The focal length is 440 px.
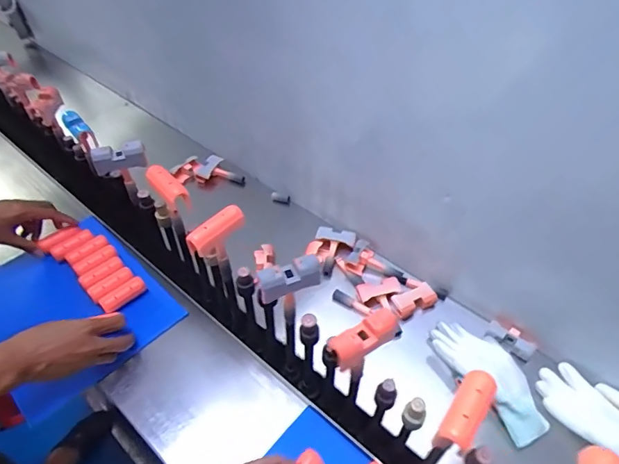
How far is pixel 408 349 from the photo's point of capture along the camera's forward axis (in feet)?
2.447

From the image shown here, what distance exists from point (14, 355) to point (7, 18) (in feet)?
3.841

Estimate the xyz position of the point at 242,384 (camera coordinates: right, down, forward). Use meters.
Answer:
(-0.127, 0.290, 0.838)

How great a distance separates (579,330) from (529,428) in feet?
0.574

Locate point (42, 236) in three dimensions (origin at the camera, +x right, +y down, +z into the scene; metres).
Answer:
(-0.499, 0.008, 0.822)

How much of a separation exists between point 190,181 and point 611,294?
83.4 cm

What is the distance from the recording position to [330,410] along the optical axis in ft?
2.164

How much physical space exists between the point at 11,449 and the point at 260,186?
46.80 inches

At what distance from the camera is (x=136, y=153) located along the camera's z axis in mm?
661

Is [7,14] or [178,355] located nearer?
[178,355]

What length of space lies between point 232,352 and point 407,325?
12.79 inches

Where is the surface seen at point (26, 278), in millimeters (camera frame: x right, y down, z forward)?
(-513, 84, 797)

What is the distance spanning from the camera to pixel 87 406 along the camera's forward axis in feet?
4.807

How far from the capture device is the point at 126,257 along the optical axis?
2.630 feet

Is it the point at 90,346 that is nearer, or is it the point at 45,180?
the point at 90,346

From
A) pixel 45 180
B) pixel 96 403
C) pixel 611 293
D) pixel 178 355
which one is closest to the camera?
pixel 611 293

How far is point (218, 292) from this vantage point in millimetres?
753

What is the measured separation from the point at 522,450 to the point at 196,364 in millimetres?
548

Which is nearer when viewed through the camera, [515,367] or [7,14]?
[515,367]

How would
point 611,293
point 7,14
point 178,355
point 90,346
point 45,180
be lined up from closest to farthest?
point 90,346, point 611,293, point 178,355, point 45,180, point 7,14

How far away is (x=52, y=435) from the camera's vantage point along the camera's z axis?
142.9cm

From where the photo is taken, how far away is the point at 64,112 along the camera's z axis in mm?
698

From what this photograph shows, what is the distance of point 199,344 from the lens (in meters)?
0.810
